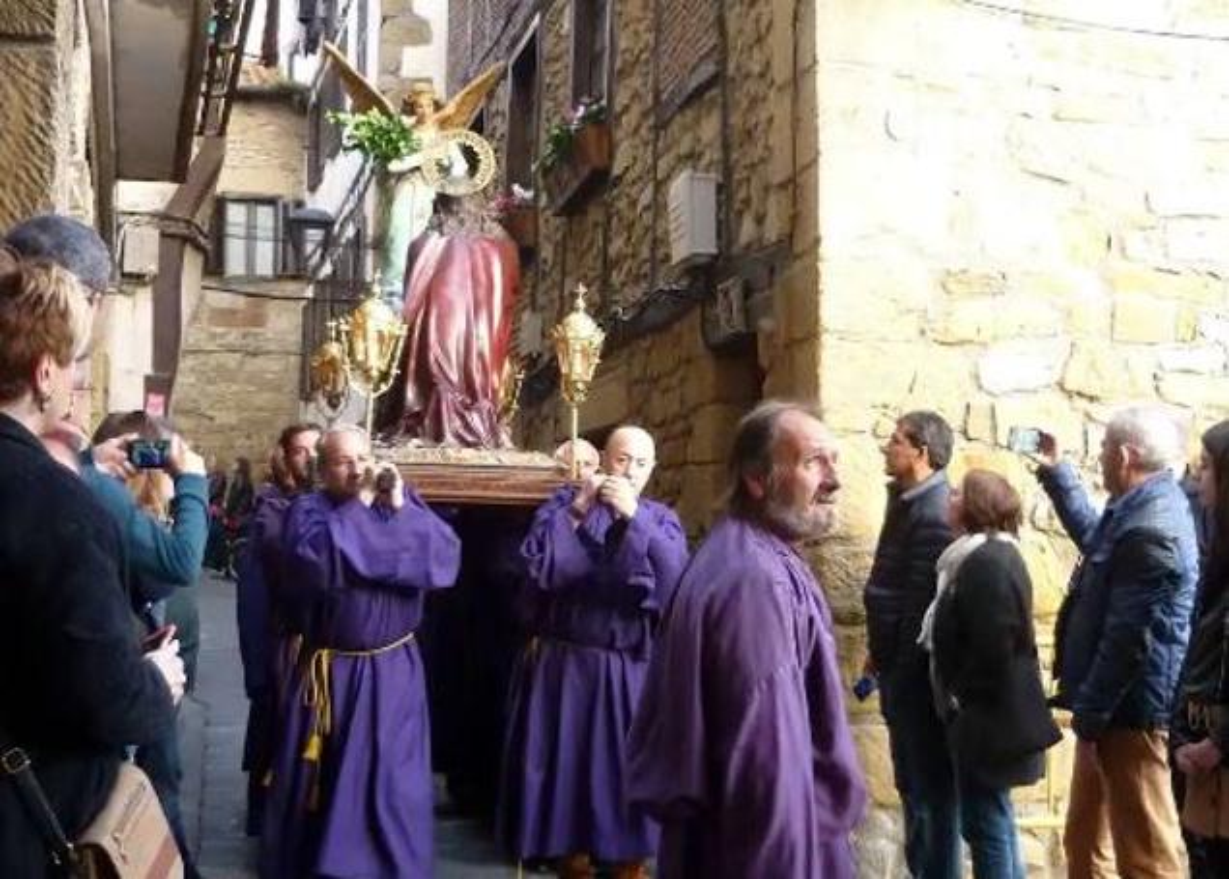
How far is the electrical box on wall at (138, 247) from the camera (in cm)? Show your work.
Opposite edges: (139, 222), (139, 278)
True size ≈ 38.1 cm
Size in the image = 278 - 222 = 56 px
Focal length ≈ 1630 px
Depth = focal length · true size / size in the image = 1630 · 38.1 / 56 = 1109.0 cm
